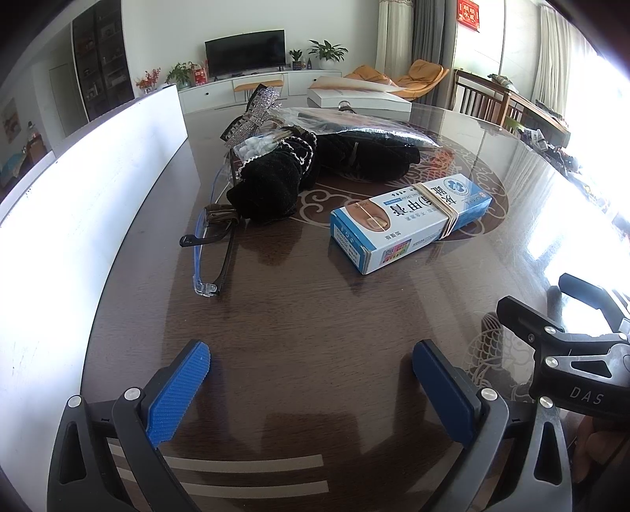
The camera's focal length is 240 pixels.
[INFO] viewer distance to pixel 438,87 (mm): 1737
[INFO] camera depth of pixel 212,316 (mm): 131
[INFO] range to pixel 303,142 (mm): 175
